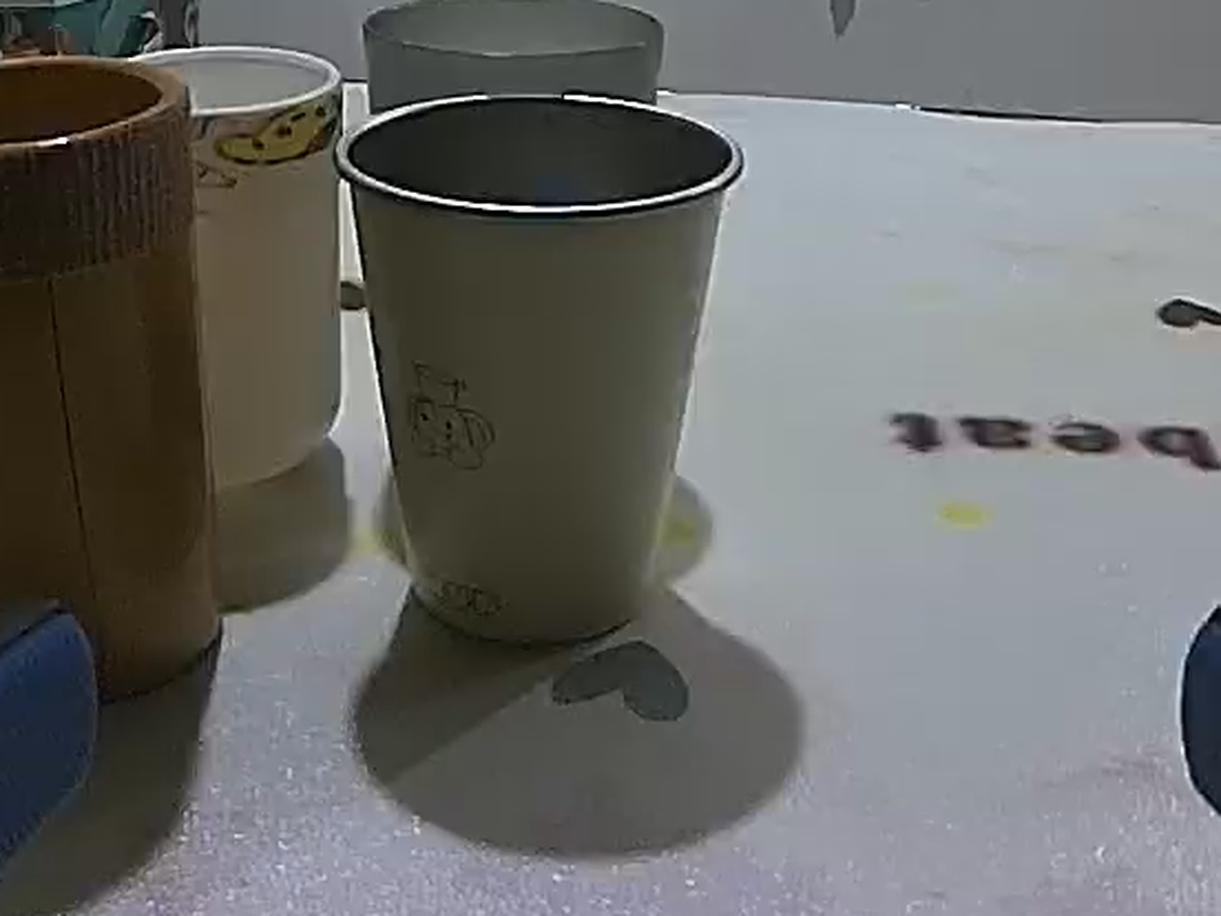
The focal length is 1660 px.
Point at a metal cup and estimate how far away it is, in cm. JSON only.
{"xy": [536, 240], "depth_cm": 29.7}
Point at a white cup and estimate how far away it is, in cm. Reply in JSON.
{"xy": [266, 109], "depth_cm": 36.2}
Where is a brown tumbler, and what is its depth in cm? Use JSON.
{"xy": [21, 200], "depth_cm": 27.3}
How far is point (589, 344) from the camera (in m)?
0.31
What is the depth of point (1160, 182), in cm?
66.2
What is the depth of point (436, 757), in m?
0.30
